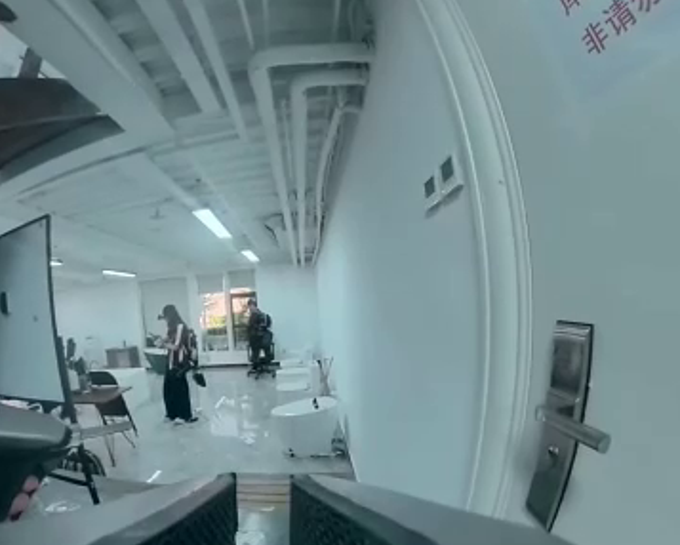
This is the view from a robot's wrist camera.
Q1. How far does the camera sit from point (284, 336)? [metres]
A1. 4.55 metres

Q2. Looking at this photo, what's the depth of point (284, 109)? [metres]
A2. 1.57 metres

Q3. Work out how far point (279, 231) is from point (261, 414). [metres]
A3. 2.54 metres

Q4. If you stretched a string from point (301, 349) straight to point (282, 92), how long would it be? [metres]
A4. 3.87 metres

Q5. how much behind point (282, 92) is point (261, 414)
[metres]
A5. 1.92 metres

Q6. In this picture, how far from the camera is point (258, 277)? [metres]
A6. 4.54 metres

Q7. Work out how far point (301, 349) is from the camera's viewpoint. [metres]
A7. 4.59 metres

